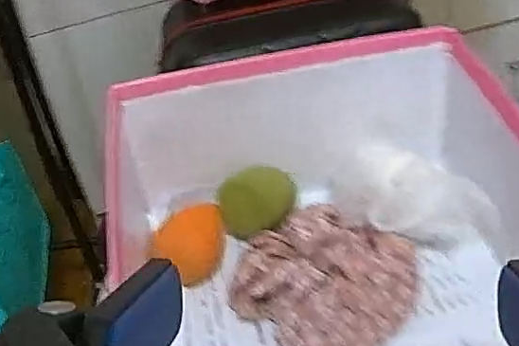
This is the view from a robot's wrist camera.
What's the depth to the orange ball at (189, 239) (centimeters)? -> 38.9 cm
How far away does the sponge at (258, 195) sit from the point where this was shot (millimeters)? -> 412 mm
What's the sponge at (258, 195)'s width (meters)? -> 0.047 m
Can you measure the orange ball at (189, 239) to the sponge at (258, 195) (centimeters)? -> 4.9 cm
